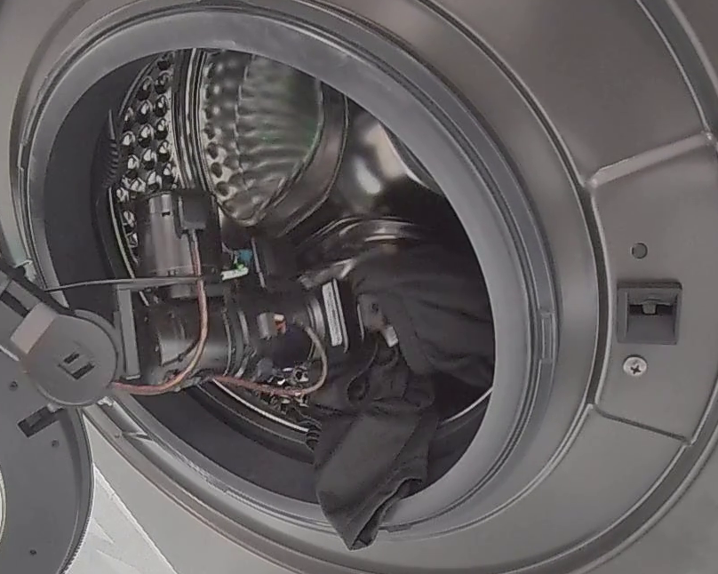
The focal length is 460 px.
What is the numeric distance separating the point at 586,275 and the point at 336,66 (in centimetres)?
10.6

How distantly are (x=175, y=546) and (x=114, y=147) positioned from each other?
0.433 meters

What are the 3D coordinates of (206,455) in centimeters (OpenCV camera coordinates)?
(-11.4, 12.9, 32.9)

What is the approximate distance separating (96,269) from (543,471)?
323 mm

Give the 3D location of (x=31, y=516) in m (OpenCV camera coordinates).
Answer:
(-0.283, 0.197, 0.302)

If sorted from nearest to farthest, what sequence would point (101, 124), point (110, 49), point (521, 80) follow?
point (521, 80) < point (110, 49) < point (101, 124)

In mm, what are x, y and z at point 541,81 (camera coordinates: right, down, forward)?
(56, -62, 142)

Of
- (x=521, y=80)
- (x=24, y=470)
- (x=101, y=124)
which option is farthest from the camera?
(x=24, y=470)

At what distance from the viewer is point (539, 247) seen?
163 millimetres

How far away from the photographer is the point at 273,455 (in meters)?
0.352

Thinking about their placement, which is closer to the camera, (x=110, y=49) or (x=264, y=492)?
(x=110, y=49)

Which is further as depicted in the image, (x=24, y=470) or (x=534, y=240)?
(x=24, y=470)

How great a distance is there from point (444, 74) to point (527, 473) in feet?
0.543

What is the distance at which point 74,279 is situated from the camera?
0.959 ft

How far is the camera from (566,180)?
0.505ft

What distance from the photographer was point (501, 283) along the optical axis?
0.173 metres

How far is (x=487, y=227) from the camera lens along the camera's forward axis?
16.6 cm

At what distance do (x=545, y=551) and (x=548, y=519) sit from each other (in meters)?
0.025

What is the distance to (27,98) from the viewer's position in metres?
0.210

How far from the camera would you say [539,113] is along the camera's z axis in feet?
0.484

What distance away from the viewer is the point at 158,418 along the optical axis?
0.332 meters

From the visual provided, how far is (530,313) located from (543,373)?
0.026m

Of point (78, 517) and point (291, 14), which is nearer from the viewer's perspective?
point (291, 14)
